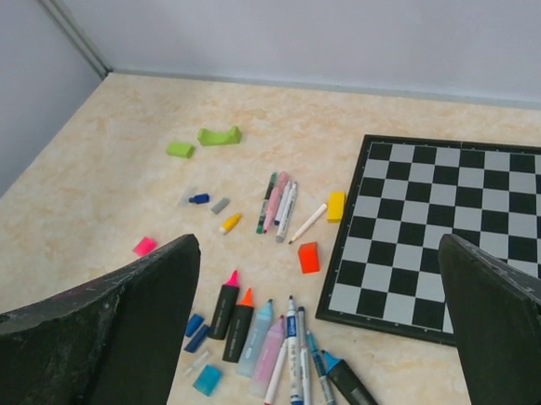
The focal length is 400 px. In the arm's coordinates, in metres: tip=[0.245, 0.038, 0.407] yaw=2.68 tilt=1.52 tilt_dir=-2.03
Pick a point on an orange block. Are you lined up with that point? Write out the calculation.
Orange block: at (306, 251)
Spot straight below the gripper: below the picture
Offset right in the picture ≈ -0.096 m
Offset up in the picture ≈ 0.199 m
Picture right, in the arm's axes = (cos(yaw), sin(yaw)) = (cos(2.68), sin(2.68)) = (-0.895, 0.445)
Picture up, in the arm's axes = (-sin(yaw), cos(yaw)) = (-0.445, -0.895)
Move = offset right × picture right + offset up × picture up = -0.096 × (-0.895, 0.445) + 0.199 × (-0.445, -0.895) = (-0.003, -0.221) m
Goal = tip + move = (0.245, 0.038) + (-0.003, -0.221) = (0.242, -0.183) m
Distance to move = √((-0.003)² + (-0.221)²) = 0.221 m
Lined up (within 0.02 m)? 0.221 ≥ 0.02, so no
